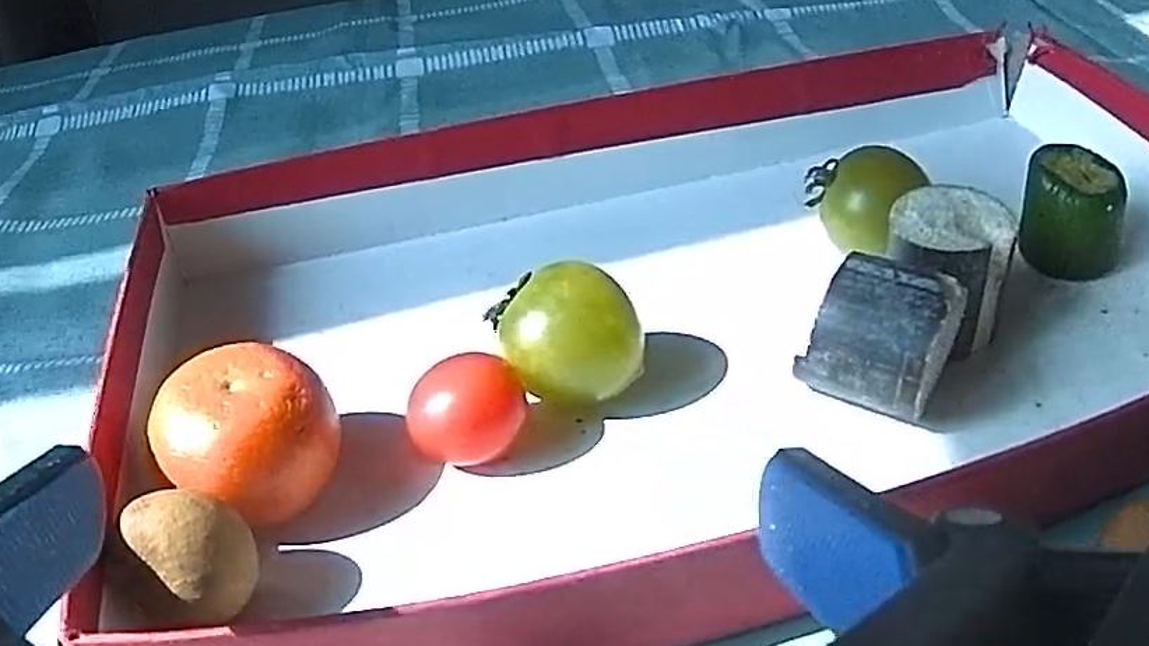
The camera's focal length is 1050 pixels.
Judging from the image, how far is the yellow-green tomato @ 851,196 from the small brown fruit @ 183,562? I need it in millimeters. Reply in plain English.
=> Estimated: 199 mm.
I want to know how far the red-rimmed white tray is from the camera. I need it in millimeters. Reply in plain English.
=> The red-rimmed white tray sits about 222 mm away.
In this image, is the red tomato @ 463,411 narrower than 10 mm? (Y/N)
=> N
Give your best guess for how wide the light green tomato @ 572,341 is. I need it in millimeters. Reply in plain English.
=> Maybe 32 mm.
